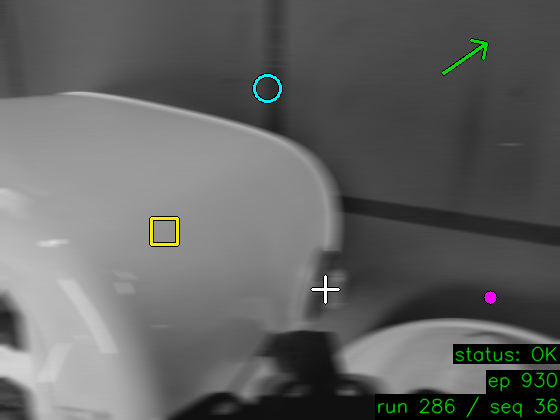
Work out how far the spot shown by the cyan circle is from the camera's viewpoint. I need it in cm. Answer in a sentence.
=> In camera coordinates, the spot shown by the cyan circle has a depth of 24.2 centimeters.
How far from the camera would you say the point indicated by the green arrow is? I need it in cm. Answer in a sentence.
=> The distance between the lens and the point indicated by the green arrow is 18.8 centimeters.
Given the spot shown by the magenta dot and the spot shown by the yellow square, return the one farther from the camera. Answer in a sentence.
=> From the camera's viewpoint, the farther of the spot shown by the magenta dot and the spot shown by the yellow square is the spot shown by the magenta dot.
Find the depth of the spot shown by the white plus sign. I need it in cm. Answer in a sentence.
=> The z-distance from the camera to the spot shown by the white plus sign is 19.2 centimeters.
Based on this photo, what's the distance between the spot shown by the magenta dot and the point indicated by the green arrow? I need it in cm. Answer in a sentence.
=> The spot shown by the magenta dot and the point indicated by the green arrow sit about 12.9 centimeters from each other.
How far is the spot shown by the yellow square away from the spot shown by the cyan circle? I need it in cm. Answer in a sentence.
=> The spot shown by the cyan circle lies at a distance from the spot shown by the yellow square of about 14.0 centimeters.
